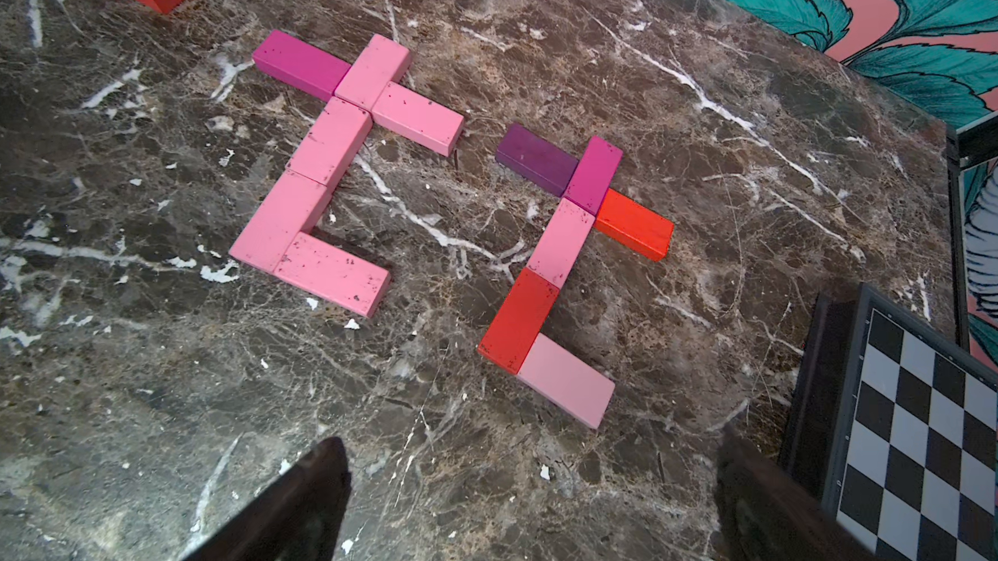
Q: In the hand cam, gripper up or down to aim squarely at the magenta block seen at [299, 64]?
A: up
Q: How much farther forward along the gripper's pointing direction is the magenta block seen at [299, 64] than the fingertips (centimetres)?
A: 23.5 centimetres
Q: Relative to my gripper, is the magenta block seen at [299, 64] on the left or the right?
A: left
